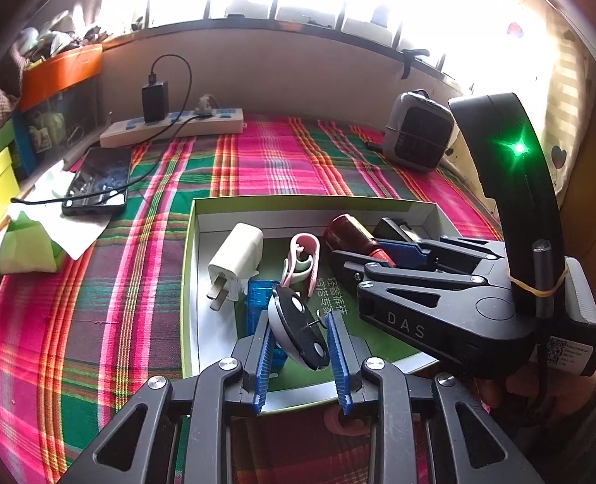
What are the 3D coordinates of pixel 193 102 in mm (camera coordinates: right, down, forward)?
(-224, -305, 415)

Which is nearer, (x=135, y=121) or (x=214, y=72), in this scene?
(x=135, y=121)

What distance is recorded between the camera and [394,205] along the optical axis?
0.710 feet

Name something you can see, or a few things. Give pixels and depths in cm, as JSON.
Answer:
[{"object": "black oval key fob", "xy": [296, 328], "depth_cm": 9.8}, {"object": "white plug adapter", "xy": [236, 261], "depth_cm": 13.3}]

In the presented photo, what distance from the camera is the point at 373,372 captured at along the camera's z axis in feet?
0.23

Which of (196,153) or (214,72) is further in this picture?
(214,72)

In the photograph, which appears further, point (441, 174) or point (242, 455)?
point (441, 174)

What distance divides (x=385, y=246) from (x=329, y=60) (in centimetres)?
45.2

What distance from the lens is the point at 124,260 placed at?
0.16 metres

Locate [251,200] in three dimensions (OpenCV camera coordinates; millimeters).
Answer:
(-35, -32, 180)

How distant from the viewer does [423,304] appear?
92 mm

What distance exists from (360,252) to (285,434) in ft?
0.44

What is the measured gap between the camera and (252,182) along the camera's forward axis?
0.824ft

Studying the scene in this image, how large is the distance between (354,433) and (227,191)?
231 millimetres

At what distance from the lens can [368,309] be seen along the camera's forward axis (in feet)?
0.34

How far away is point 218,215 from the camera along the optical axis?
0.18 metres

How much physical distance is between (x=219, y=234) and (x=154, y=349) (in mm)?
105

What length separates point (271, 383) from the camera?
0.384 feet
